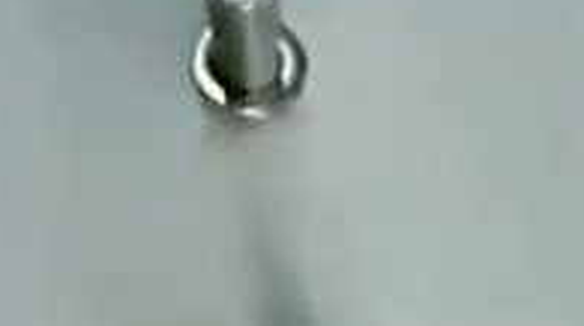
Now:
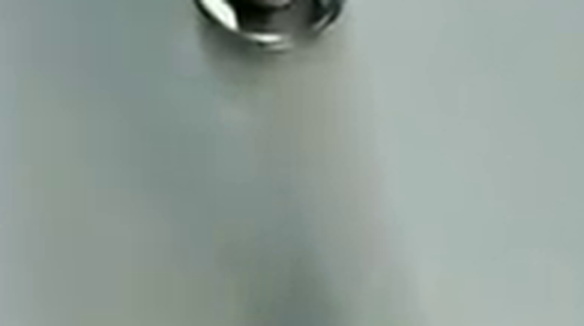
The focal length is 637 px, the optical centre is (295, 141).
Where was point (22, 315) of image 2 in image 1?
[64, 323]
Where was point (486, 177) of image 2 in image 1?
[418, 216]
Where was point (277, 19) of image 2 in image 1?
[255, 97]
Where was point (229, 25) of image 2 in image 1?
[220, 101]
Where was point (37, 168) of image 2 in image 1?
[75, 212]
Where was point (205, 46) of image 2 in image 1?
[201, 117]
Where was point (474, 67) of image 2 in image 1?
[409, 131]
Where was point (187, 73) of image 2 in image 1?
[189, 140]
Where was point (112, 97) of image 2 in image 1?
[132, 158]
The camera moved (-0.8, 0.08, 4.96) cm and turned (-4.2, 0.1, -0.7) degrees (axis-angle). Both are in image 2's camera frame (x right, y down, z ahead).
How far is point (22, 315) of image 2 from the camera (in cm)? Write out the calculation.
Same point in image 1: (64, 323)
Lens distortion: too large to triangulate
Estimated depth ≈ 13.7 cm
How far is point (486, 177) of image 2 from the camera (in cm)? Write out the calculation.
Same point in image 1: (418, 216)
Lens distortion: too large to triangulate
Estimated depth ≈ 14.9 cm
